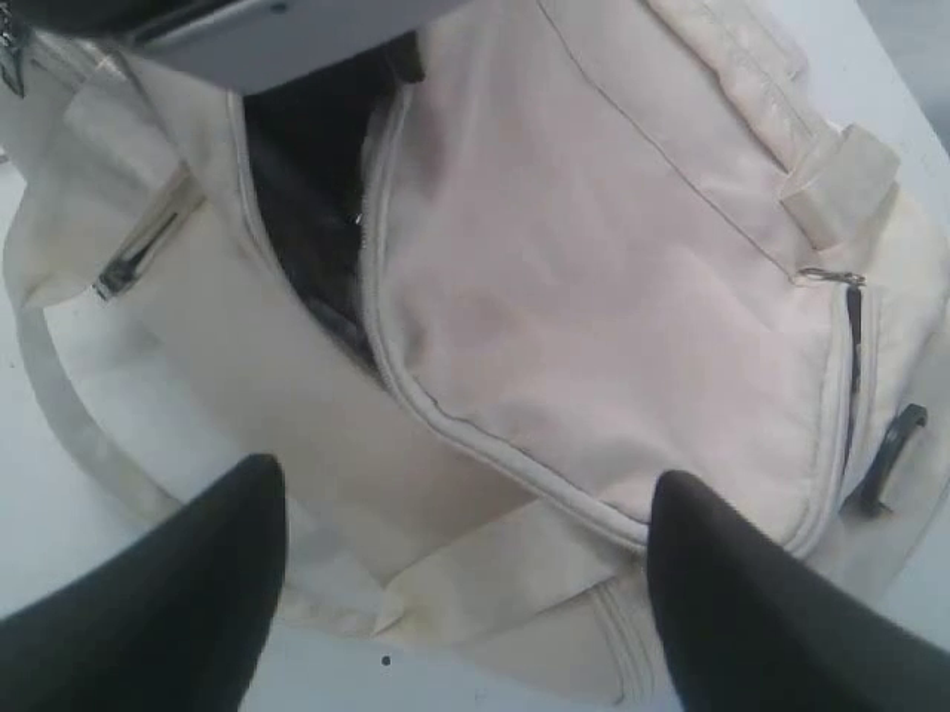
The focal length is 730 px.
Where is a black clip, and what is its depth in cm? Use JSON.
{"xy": [912, 419], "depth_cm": 29.8}
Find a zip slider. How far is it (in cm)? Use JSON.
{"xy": [812, 273], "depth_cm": 38.9}
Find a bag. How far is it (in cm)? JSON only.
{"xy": [639, 270], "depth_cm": 38.0}
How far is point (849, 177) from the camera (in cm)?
40.9
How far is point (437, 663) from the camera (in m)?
0.38
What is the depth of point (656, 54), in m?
0.42
